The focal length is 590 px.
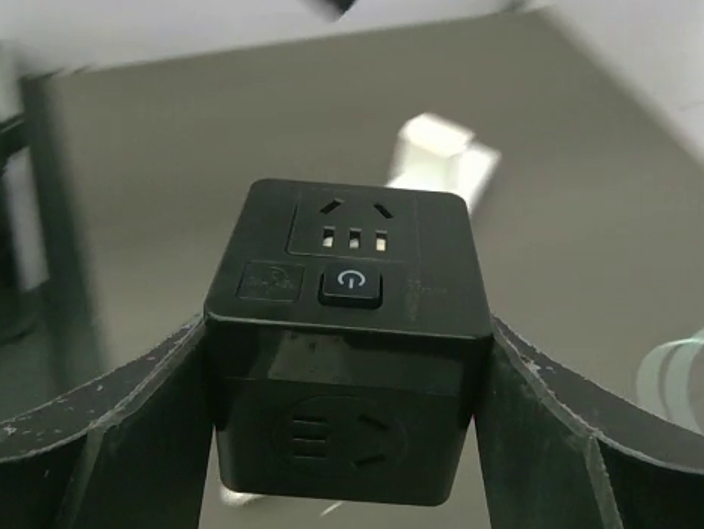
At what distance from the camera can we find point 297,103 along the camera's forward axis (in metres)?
0.681

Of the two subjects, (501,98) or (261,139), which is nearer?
(261,139)

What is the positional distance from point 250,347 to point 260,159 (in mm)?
521

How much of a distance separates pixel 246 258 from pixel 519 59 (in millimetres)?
759

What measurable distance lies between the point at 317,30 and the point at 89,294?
52.6 cm

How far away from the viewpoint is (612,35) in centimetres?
79.7

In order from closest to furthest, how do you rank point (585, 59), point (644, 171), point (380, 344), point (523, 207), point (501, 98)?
point (380, 344) < point (523, 207) < point (644, 171) < point (501, 98) < point (585, 59)

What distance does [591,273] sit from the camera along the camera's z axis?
1.890 ft

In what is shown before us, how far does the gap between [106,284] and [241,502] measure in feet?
0.724

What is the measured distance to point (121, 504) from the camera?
8.3cm

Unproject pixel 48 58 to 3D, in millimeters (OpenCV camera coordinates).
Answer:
(-374, -255, 721)

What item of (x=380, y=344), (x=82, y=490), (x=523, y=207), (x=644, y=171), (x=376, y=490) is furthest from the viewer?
(x=644, y=171)

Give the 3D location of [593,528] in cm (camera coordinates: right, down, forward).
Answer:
(2.9, 3.2, 7.2)

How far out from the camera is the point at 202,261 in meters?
0.532

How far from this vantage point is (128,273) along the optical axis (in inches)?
20.34

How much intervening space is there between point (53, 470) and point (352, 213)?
9.7cm

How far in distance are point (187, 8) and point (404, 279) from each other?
2.395ft

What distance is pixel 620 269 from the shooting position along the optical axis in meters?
0.583

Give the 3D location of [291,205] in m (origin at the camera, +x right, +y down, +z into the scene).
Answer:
(-0.015, -0.015, 0.150)

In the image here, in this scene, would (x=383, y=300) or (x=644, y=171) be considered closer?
(x=383, y=300)

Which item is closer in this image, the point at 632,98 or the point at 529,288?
the point at 529,288

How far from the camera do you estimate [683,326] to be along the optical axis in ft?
1.803

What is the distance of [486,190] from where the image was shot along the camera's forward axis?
62.7 cm
